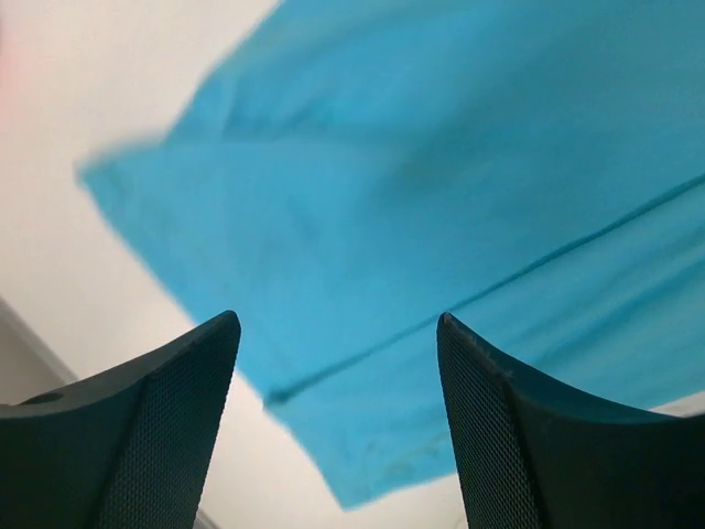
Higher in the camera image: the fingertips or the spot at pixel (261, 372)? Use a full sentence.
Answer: The fingertips are higher in the camera image.
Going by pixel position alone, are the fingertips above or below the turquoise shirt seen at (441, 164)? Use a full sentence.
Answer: In the camera image, the fingertips are below the turquoise shirt seen at (441, 164).
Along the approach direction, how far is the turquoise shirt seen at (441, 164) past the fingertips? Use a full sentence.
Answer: The forward distance from the fingertips along the gripper's pointing direction to the turquoise shirt seen at (441, 164) is 10.6 centimeters.
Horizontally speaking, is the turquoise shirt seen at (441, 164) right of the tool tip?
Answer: Yes.
